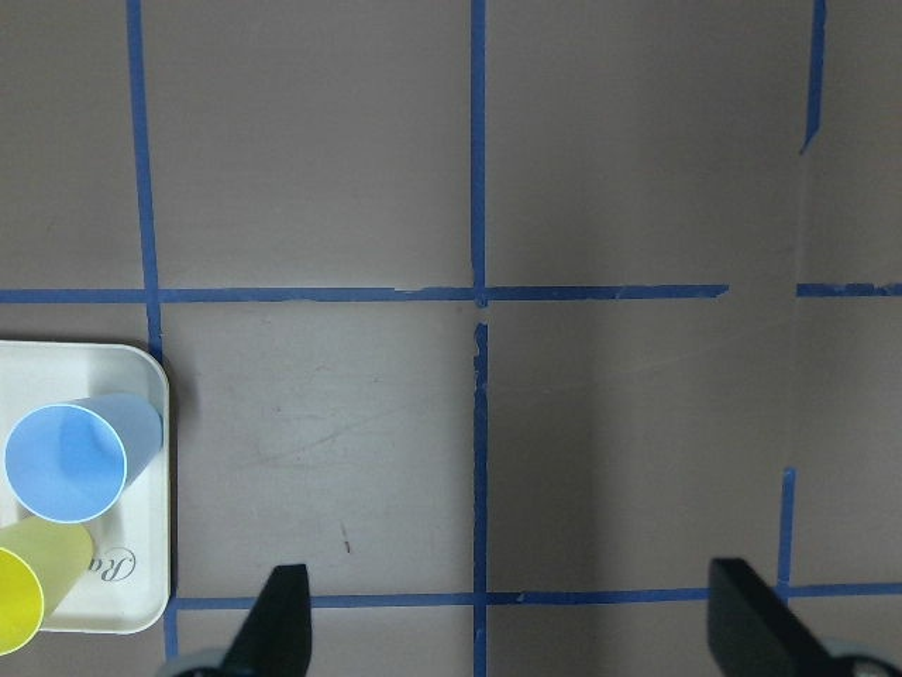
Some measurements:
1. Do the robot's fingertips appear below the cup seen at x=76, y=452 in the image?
yep
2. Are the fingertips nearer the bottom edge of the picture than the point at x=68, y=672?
nope
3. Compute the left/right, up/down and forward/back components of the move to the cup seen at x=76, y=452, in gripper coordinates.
left by 28.4cm; down by 5.6cm; forward by 29.8cm
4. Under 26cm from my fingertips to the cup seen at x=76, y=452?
nope
